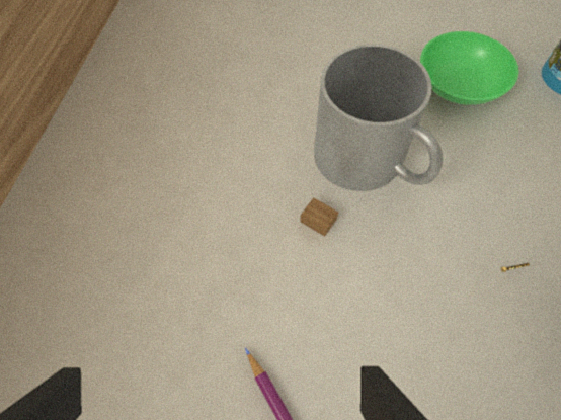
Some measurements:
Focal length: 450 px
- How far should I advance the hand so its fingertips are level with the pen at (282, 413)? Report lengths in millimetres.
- Approx. 214 mm.
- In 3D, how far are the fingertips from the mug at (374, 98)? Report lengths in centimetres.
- 38.3 cm, roughly.
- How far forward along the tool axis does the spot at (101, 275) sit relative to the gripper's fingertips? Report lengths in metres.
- About 0.288 m, forward only.
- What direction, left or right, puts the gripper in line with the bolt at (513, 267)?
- That's right.
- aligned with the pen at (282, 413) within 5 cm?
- No
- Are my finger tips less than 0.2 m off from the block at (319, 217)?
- No
